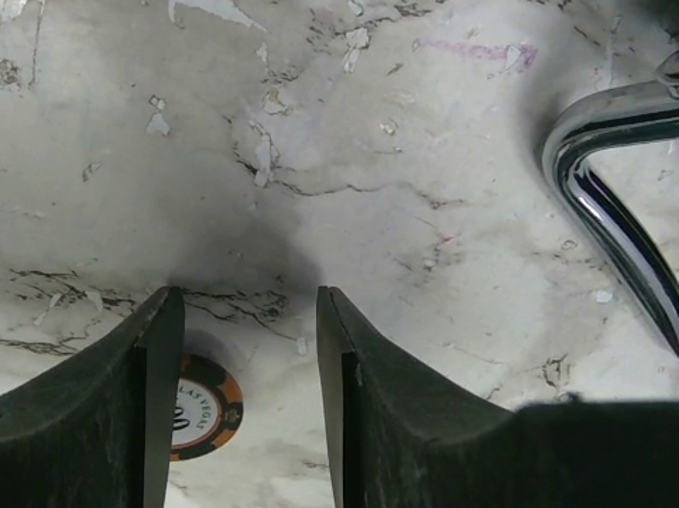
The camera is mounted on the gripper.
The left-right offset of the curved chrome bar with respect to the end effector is 7 cm to the right.
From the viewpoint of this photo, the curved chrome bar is 11 cm away.
